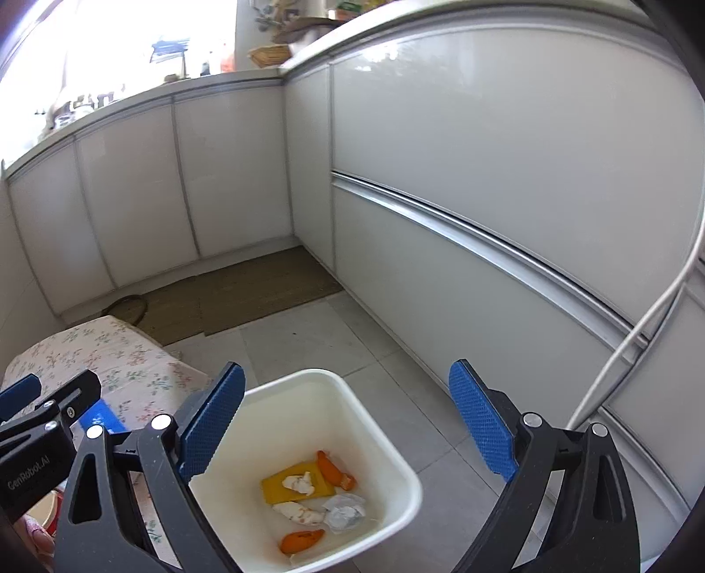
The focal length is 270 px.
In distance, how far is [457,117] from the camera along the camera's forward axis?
28.9 centimetres

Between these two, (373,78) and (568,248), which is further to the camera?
(373,78)

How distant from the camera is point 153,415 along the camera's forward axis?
0.256m

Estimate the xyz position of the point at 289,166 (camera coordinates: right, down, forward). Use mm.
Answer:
(-218, -469, 927)

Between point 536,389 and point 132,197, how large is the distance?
1.179 m

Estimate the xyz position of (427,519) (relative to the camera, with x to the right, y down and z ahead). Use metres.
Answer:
(0.145, 0.413, 0.346)

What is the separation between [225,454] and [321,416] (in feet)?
0.502

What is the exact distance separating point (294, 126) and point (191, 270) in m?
0.674

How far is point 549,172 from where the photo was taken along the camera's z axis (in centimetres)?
21.1

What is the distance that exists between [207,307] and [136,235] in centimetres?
39.9

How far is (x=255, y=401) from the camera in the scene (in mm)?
300

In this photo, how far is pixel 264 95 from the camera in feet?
2.424

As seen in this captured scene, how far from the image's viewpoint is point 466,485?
38.9 centimetres

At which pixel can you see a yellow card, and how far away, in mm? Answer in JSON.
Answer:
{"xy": [281, 487], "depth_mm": 385}

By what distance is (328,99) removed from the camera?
21.45 inches

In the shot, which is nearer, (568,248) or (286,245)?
(568,248)

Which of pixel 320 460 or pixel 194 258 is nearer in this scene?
pixel 320 460

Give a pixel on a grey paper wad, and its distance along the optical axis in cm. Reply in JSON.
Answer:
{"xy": [345, 513], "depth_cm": 31.8}

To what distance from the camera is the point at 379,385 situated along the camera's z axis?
0.606 m
